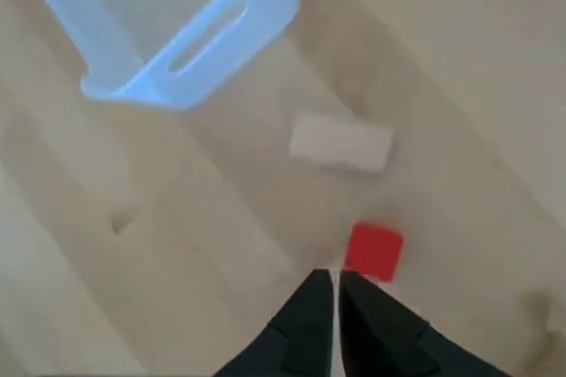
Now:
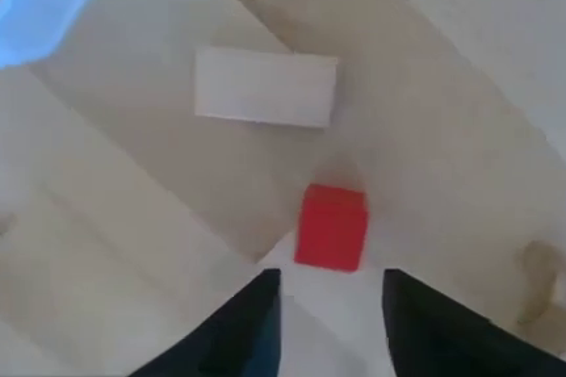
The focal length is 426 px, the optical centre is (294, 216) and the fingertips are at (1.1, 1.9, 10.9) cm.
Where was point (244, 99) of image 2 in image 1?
[326, 148]
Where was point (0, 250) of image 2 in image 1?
[114, 242]
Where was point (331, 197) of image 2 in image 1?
[373, 234]
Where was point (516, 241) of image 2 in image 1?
[521, 289]
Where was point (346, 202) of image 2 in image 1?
[384, 239]
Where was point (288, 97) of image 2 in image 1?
[355, 151]
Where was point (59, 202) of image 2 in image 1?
[169, 211]
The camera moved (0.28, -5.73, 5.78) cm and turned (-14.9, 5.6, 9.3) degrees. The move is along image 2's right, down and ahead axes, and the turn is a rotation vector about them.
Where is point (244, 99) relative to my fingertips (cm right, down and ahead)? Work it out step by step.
Match in image 1: (326, 148)
Lens distortion: small
Without the rotation = (326, 148) rotated by (14.9, -5.6, -9.3) degrees = (263, 26)
Parallax in y = 26 - 99 = -73 px
Pixels from centre = 26 - 216 = -190 px
Depth = (focal length * move down - pixels from centre * move ahead) / parallax = (426 * (-5.73) - (-190) * 5.78) / (-73) = (-2440.98 - (-1098.2)) / (-73) = -1342.78 / (-73) = 18.4 cm
Right of the camera = (x - centre x) * depth / focal length = (244 - 294) * 18.4 / 426 = -2.2 cm
Down from the camera = (y - centre y) * depth / focal length = (99 - 216) * 18.4 / 426 = -5.1 cm
Offset = (right, down, depth) - fingertips = (-2.2, -5.1, 18.4) - (1.1, 1.9, 10.9) = (-3.3, -7.0, 7.5) cm
Between the fingers? no
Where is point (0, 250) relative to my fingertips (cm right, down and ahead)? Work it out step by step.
Match in image 1: (114, 242)
Lens distortion: small
Without the rotation = (114, 242) rotated by (14.9, -5.6, -9.3) degrees = (58, 163)
Parallax in y = 163 - 250 = -87 px
Pixels from centre = 163 - 216 = -53 px
Depth = (focal length * move down - pixels from centre * move ahead) / parallax = (426 * (-5.73) - (-53) * 5.78) / (-87) = (-2440.98 - (-306.34)) / (-87) = -2134.64 / (-87) = 24.5 cm
Right of the camera ≈ -17.1 cm
Down from the camera ≈ 2.0 cm
Offset = (right, down, depth) - fingertips = (-17.1, 2.0, 24.5) - (1.1, 1.9, 10.9) = (-18.2, 0.1, 13.6) cm
Between the fingers? no
